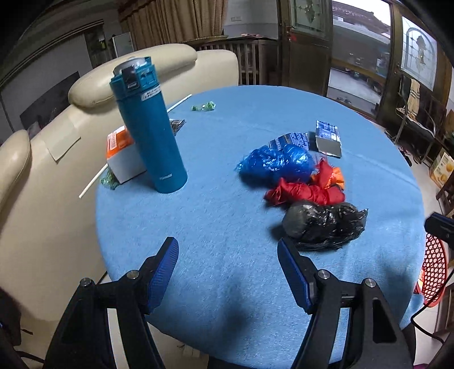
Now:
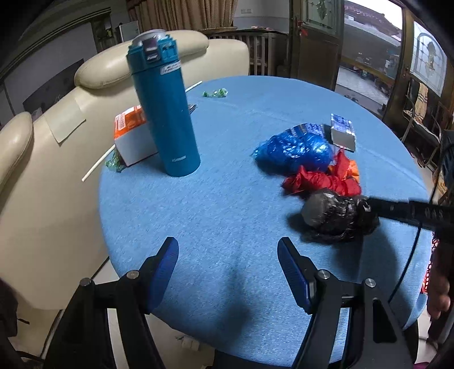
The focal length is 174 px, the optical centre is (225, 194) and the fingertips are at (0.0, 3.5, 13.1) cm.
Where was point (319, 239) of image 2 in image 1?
[302, 247]
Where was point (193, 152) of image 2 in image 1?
[180, 169]
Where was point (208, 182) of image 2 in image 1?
[194, 198]
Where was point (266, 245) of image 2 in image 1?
[247, 256]
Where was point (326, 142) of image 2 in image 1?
[307, 153]
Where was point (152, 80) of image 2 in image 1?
[134, 106]
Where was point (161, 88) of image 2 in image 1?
[143, 113]
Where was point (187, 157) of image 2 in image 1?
[173, 174]
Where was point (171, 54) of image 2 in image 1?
[150, 80]
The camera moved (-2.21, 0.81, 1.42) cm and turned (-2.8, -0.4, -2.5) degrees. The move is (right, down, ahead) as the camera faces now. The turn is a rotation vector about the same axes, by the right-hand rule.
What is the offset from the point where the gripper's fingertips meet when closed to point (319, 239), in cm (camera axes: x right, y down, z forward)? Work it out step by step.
In image 1: (302, 247)
Lens distortion: too large to triangulate
Depth ≈ 19.3 cm
Right of the camera ≈ 11.9 cm
Down from the camera ≈ 5.7 cm
From the fingertips = (right, down, depth) - fingertips = (11.9, 5.7, 19.3) - (0.0, 3.5, 13.1) = (11.9, 2.2, 6.2) cm
Is that point where the fingertips would close? no
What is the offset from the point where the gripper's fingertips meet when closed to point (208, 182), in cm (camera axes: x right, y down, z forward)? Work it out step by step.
In image 1: (194, 198)
Lens distortion: small
With the camera's turn undone = (194, 198) rotated by (2.8, 0.4, 2.5) degrees = (195, 188)
Shift in x = 195 - 208 = -13 px
Pixels from centre = 195 - 225 = -30 px
Depth = (focal length · move right - pixels from centre · move ahead) / shift = (174 · (-2.21) - (-30) · 1.42) / (-13) = (-384.54 - (-42.6)) / (-13) = -341.94 / (-13) = 26.3 cm
Right of the camera = (x - centre x) · depth / focal length = (208 - 225) · 26.3 / 174 = -2.6 cm
Down from the camera = (y - centre y) · depth / focal length = (182 - 194) · 26.3 / 174 = -1.8 cm
From the fingertips = (right, down, depth) - fingertips = (-2.6, -1.8, 26.3) - (0.0, 3.5, 13.1) = (-2.6, -5.3, 13.2) cm
Is that point where the fingertips would close? no
